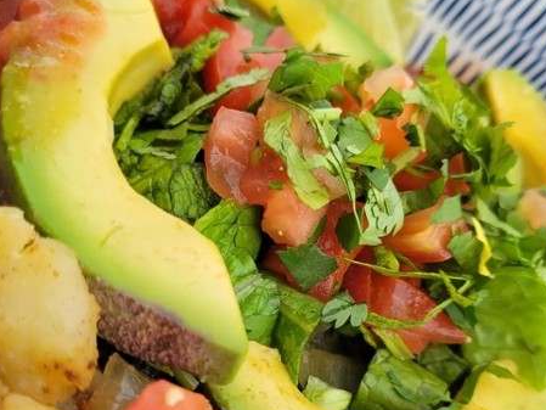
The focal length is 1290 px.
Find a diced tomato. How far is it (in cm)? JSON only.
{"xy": [400, 305], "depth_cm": 25.2}
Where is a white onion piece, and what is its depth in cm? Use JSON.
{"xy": [111, 398], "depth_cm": 22.2}
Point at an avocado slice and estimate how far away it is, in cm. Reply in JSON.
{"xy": [88, 180], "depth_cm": 21.9}
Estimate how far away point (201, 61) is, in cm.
25.4
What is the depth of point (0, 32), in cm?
23.4
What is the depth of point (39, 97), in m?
0.225
